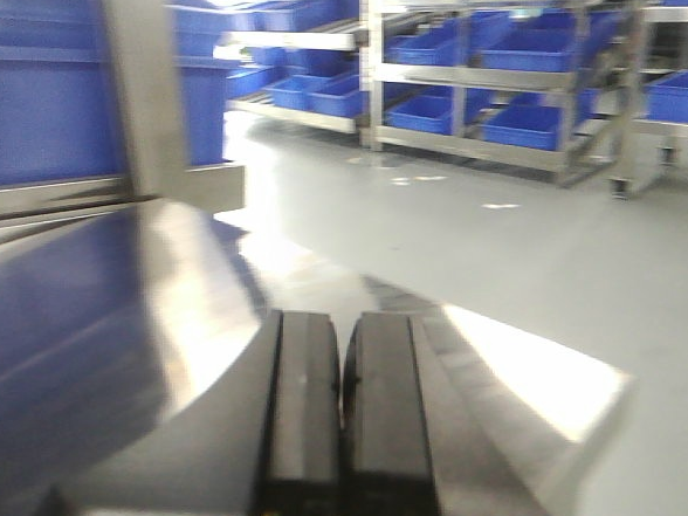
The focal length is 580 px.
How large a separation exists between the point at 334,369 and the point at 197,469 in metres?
0.035

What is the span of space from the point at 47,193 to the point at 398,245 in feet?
6.079

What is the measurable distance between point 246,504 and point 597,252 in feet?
7.962

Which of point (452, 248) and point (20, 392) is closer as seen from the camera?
point (20, 392)

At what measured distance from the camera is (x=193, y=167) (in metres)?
0.749

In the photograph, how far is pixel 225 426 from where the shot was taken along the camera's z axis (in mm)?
81

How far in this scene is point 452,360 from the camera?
0.390m

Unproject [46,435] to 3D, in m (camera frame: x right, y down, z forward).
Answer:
(-0.163, 0.097, 0.320)

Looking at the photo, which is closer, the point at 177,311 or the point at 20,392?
the point at 20,392

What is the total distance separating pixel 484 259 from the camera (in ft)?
7.394

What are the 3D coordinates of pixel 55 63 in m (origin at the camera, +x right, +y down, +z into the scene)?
(-0.305, -0.206, 0.596)

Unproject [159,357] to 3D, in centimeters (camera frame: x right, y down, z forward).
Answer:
(-12.4, 6.7, 39.0)

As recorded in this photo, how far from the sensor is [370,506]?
7.4 centimetres

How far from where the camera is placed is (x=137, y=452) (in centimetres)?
7.3

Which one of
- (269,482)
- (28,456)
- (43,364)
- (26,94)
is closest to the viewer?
(269,482)

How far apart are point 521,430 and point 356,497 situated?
0.915 ft

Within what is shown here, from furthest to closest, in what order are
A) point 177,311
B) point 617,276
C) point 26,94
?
point 617,276 → point 26,94 → point 177,311

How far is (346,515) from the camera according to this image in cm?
7.8

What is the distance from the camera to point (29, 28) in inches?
25.90

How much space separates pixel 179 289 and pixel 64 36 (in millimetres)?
336

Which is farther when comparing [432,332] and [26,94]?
[26,94]

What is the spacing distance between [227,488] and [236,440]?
11 millimetres

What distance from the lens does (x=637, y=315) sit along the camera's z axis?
1.871m
